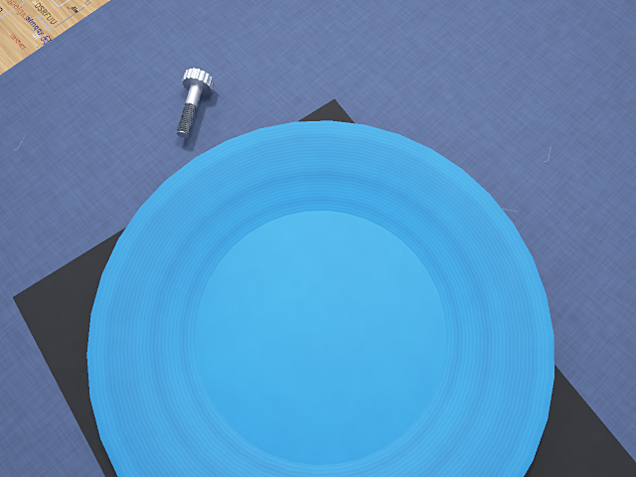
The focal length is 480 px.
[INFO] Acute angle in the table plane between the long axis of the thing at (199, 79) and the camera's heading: 11 deg
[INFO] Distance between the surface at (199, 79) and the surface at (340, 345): 18.4 cm
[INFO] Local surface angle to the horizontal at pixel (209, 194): 19 deg
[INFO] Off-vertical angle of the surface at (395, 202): 72 deg
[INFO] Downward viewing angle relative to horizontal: 73 deg
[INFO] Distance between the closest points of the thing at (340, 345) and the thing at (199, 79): 2.5 cm
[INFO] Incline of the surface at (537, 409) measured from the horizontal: 18 deg
